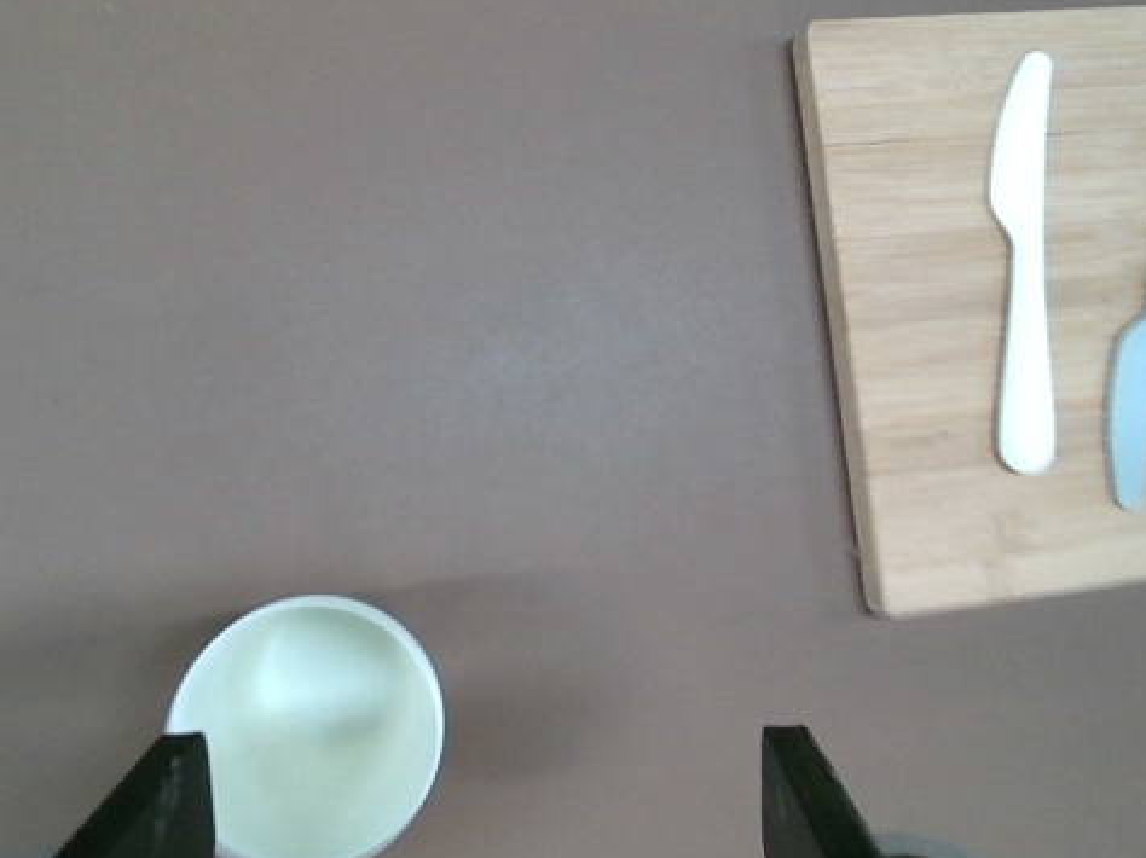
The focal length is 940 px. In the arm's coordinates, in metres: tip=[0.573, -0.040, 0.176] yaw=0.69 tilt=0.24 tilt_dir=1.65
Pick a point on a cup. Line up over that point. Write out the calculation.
Cup: at (313, 699)
Going straight down, the gripper lands at: (444, 604)
Gap right in the picture ≈ -0.046 m
Gap up in the picture ≈ -0.027 m
Picture right, in the arm's axes = (cos(yaw), sin(yaw)) = (cos(0.69), sin(0.69)) = (0.771, 0.637)
Picture up, in the arm's axes = (-sin(yaw), cos(yaw)) = (-0.637, 0.771)
Move = gap right × picture right + gap up × picture up = -0.046 × (0.771, 0.637) + (-0.027) × (-0.637, 0.771) = (-0.018, -0.050) m
Goal = tip + move = (0.573, -0.040) + (-0.018, -0.050) = (0.555, -0.090) m
Length of the move = √((-0.018)² + (-0.050)²) = 0.053 m
Lined up before moving (within 0.02 m)? 0.053 ≥ 0.02, so no
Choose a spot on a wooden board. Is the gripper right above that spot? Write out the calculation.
Wooden board: at (905, 90)
Going straight down, the gripper lands at: (444, 604)
Gap right in the picture ≈ 0.185 m
Gap up in the picture ≈ 0.200 m
Picture right, in the arm's axes = (cos(yaw), sin(yaw)) = (cos(0.69), sin(0.69)) = (0.771, 0.637)
Picture up, in the arm's axes = (-sin(yaw), cos(yaw)) = (-0.637, 0.771)
Move = gap right × picture right + gap up × picture up = 0.185 × (0.771, 0.637) + 0.200 × (-0.637, 0.771) = (0.015, 0.272) m
Goal = tip + move = (0.573, -0.040) + (0.015, 0.272) = (0.588, 0.232) m
Length of the move = √(0.015² + 0.272²) = 0.272 m
Lined up (within 0.02 m)? 0.272 ≥ 0.02, so no
